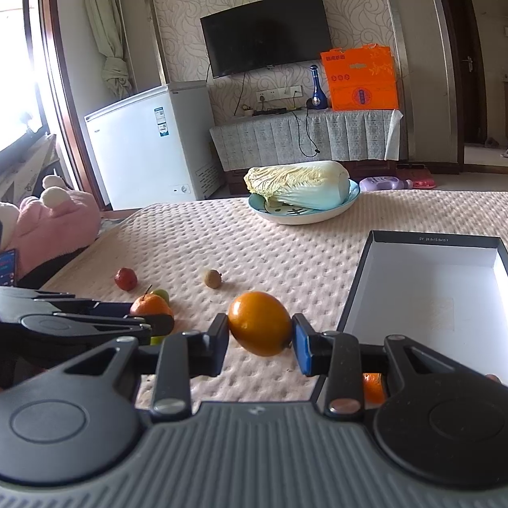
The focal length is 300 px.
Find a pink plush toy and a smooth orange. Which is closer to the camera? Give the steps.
Pink plush toy: pixel (53, 225), depth ≈ 48.6 cm
Smooth orange: pixel (258, 320), depth ≈ 12.9 cm
Comparison: 12.9 < 48.6
Closer to the camera: smooth orange
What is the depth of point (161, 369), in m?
0.070
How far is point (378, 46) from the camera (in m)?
1.226
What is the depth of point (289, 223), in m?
0.476
